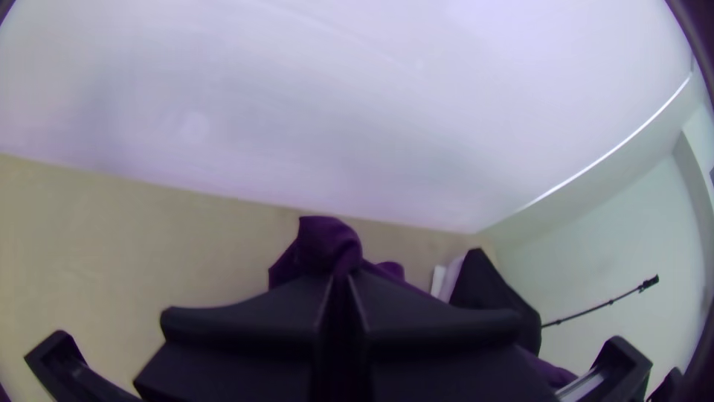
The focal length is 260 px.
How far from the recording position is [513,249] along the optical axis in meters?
1.54

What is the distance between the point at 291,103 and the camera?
0.36 metres

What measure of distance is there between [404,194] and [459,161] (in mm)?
164

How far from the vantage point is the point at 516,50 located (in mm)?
271

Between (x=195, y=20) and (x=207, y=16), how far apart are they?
0.02 meters

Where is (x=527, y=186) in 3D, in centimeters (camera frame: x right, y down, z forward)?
(61.8, -6.3, 67.5)

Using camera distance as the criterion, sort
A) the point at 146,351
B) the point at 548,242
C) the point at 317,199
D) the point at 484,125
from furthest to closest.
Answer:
the point at 548,242 > the point at 317,199 > the point at 484,125 > the point at 146,351

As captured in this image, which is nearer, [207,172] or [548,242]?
[207,172]

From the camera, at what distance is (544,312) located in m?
1.30

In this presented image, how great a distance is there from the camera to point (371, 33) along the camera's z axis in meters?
0.27

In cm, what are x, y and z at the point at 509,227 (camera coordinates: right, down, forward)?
(88.8, 11.3, 112.7)

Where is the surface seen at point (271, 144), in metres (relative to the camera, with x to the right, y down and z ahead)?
(-0.118, -0.106, 0.427)

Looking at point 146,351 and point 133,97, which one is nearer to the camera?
point 146,351

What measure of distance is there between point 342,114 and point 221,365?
392 mm

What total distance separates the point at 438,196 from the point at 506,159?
213mm

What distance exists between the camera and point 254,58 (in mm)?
279

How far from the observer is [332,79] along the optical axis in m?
0.33

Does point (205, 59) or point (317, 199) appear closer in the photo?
point (205, 59)

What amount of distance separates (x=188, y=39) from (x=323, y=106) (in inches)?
8.85

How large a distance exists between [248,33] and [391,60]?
7.54 inches

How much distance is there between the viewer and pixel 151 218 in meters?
0.26

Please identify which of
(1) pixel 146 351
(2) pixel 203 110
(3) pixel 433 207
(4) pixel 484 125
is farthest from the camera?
(3) pixel 433 207

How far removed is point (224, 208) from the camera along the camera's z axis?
32.1 centimetres
